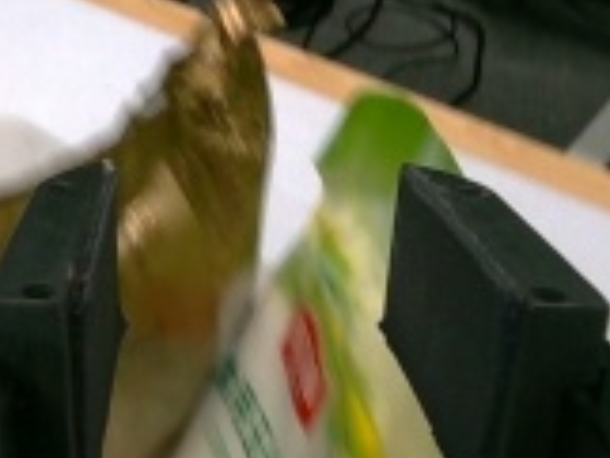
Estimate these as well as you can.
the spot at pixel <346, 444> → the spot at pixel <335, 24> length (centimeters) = 169.8
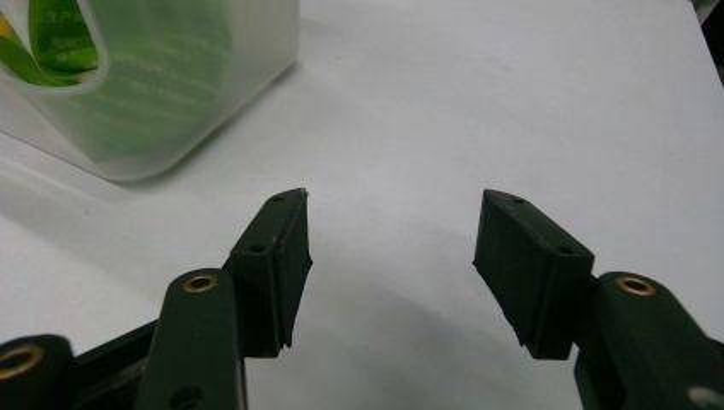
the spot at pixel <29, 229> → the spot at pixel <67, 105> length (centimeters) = 5.8
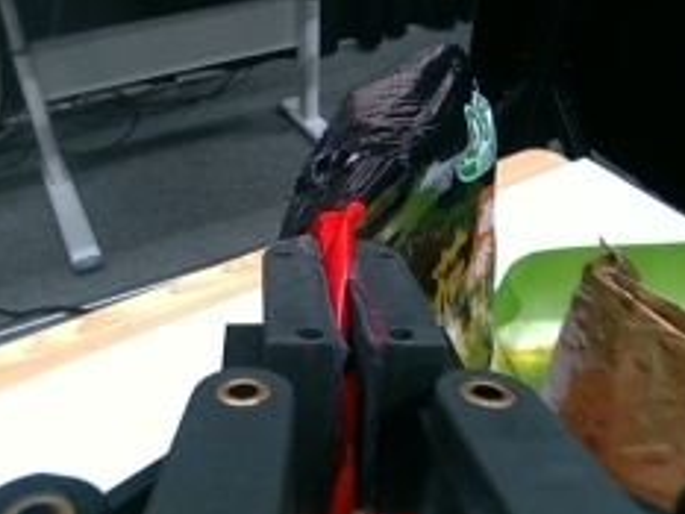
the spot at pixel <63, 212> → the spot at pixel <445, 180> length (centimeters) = 152.9
